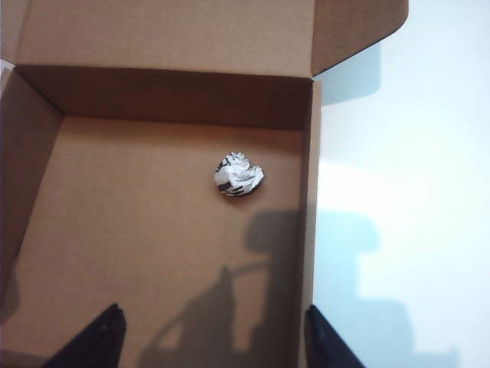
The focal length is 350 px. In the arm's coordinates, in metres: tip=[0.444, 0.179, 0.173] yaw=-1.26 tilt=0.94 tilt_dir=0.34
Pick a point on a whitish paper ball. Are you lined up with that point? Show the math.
Whitish paper ball: at (235, 179)
Spot straight below the gripper: (246, 322)
Gap right in the image ≈ -0.008 m
Gap up in the image ≈ 0.087 m
Image right, in the arm's axes = (cos(yaw), sin(yaw)) = (cos(-1.26), sin(-1.26)) = (0.306, -0.952)
Image up, in the arm's axes = (-sin(yaw), cos(yaw)) = (0.952, 0.306)
Move = gap right × image right + gap up × image up = -0.008 × (0.306, -0.952) + 0.087 × (0.952, 0.306) = (0.080, 0.034) m
Goal = tip + move = (0.444, 0.179) + (0.080, 0.034) = (0.524, 0.213) m
Distance to move = √(0.080² + 0.034²) = 0.087 m
Lined up (within 0.02 m)? 0.087 ≥ 0.02, so no
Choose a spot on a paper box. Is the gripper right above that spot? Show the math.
Paper box: at (130, 96)
Spot straight below the gripper: (246, 322)
Gap right in the image ≈ -0.084 m
Gap up in the image ≈ 0.147 m
Image right, in the arm's axes = (cos(yaw), sin(yaw)) = (cos(-1.26), sin(-1.26)) = (0.306, -0.952)
Image up, in the arm's axes = (-sin(yaw), cos(yaw)) = (0.952, 0.306)
Move = gap right × image right + gap up × image up = -0.084 × (0.306, -0.952) + 0.147 × (0.952, 0.306) = (0.114, 0.125) m
Goal = tip + move = (0.444, 0.179) + (0.114, 0.125) = (0.558, 0.304) m
Distance to move = √(0.114² + 0.125²) = 0.169 m
Lined up (within 0.02 m)? 0.169 ≥ 0.02, so no
